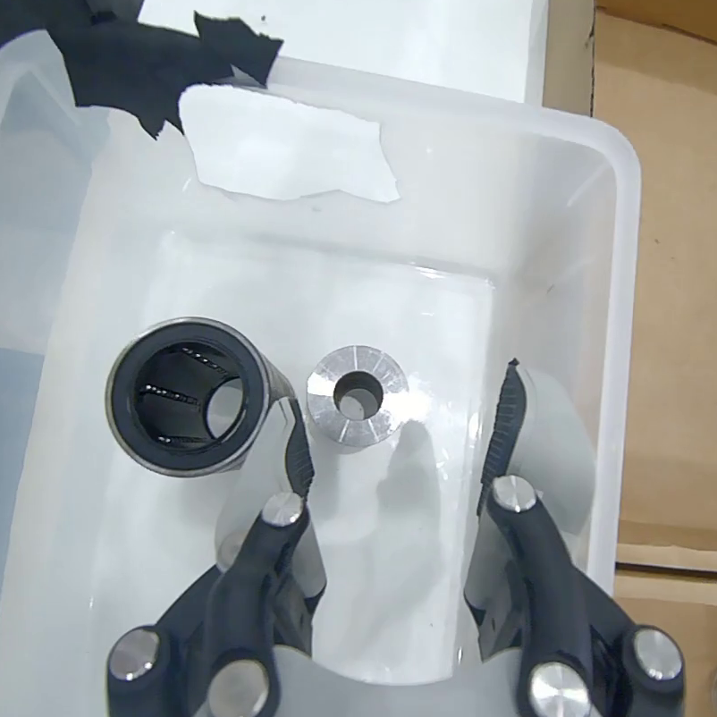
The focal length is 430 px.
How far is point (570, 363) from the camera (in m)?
0.146
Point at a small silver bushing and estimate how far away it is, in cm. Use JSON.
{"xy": [355, 392], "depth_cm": 17.8}
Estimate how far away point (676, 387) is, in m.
0.227
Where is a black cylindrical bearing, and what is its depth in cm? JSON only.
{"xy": [192, 392], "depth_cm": 17.5}
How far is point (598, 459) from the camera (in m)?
0.120
